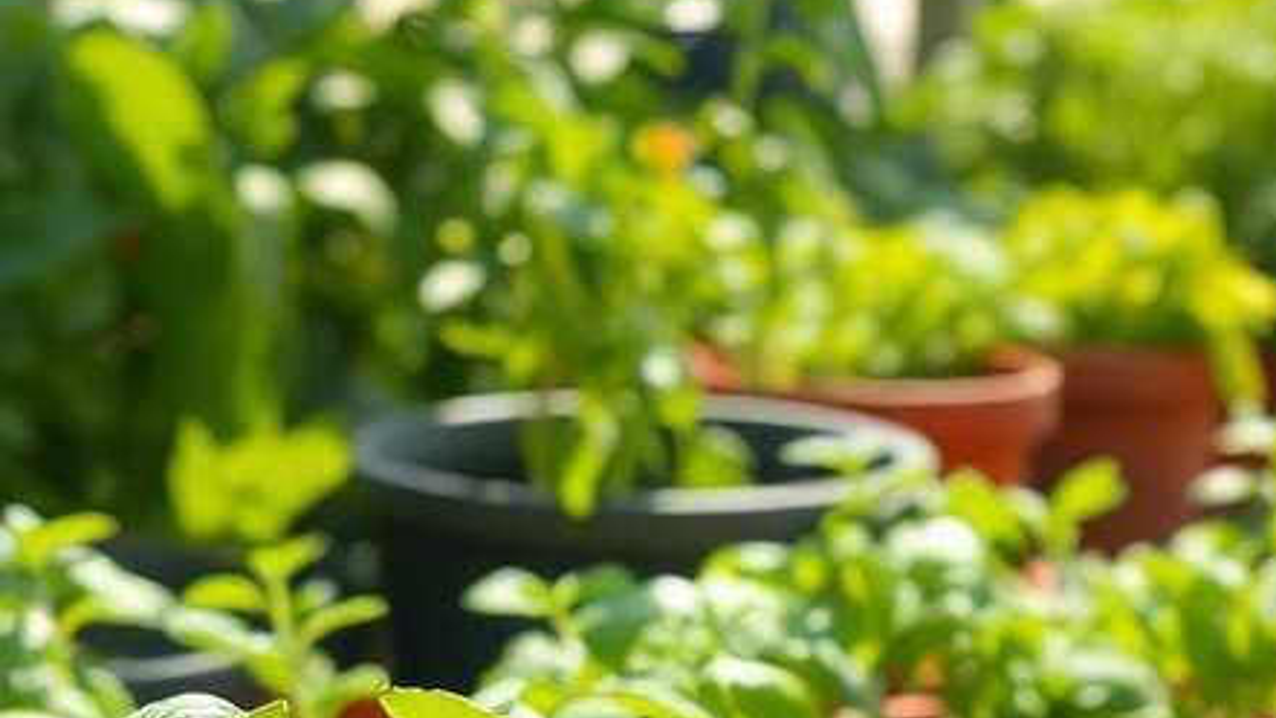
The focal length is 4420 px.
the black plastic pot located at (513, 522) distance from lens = 258 centimeters.
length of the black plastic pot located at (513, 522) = 33 centimeters.
